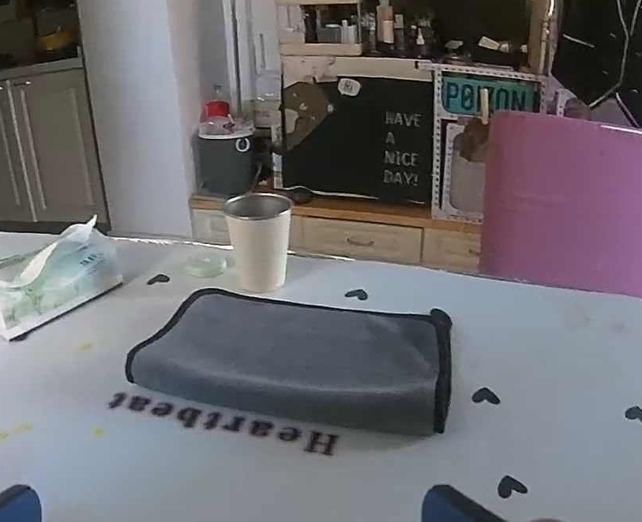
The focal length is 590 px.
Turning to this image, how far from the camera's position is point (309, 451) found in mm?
470

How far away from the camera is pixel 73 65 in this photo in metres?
2.340

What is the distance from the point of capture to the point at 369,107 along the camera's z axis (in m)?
2.215

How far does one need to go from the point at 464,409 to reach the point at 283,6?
6.746 feet

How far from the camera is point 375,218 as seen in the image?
2.311 metres

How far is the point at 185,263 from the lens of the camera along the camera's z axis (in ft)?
2.599

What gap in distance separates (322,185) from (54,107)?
1281 mm

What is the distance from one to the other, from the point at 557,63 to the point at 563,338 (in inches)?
61.74

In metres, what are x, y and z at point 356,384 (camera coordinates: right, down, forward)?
(0.033, 0.112, 0.528)

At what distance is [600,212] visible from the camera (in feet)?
5.973

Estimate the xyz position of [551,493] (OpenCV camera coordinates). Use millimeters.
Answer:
(191, 178, 421)

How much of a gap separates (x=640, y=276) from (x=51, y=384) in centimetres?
192.2

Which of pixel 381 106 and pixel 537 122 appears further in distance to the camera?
pixel 381 106

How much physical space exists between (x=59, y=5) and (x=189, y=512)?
8.428 feet

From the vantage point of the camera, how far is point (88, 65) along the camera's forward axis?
2.326m

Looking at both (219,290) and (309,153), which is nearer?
(219,290)

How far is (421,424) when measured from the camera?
47.5 centimetres

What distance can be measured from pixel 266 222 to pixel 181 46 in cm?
189.1

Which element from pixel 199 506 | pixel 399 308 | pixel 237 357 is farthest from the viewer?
pixel 399 308

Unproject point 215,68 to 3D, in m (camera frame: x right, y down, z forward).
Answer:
(-0.457, -0.899, 2.588)

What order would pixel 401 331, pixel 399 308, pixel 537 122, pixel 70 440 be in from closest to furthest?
pixel 70 440, pixel 401 331, pixel 399 308, pixel 537 122

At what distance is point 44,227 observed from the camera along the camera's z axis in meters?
2.775

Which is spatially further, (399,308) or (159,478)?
(399,308)
